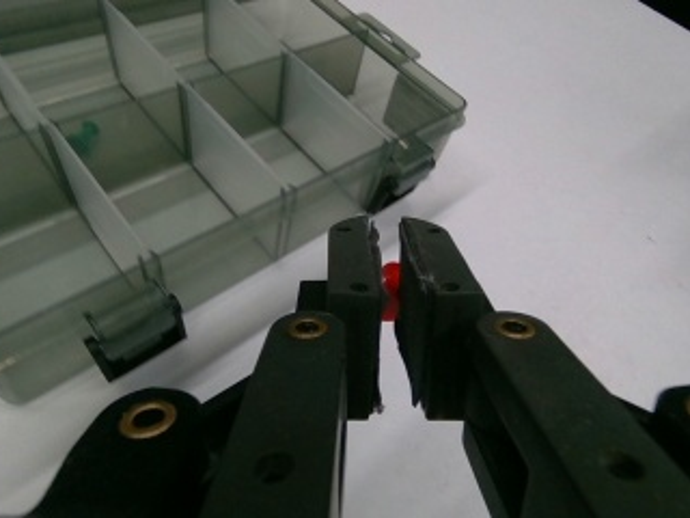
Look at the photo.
depth at the spot at (x=557, y=285) = 20.9 centimeters
viewer distance to the spot at (x=11, y=91) = 17.0 centimeters
which nearer the spot at (x=123, y=361) or the spot at (x=464, y=301) = the spot at (x=464, y=301)
the spot at (x=346, y=74)–the spot at (x=11, y=91) distance = 13.8 centimeters
the spot at (x=346, y=74) distance from viewpoint = 23.1 centimeters
the spot at (x=244, y=85) distance from viewpoint = 19.3 centimeters
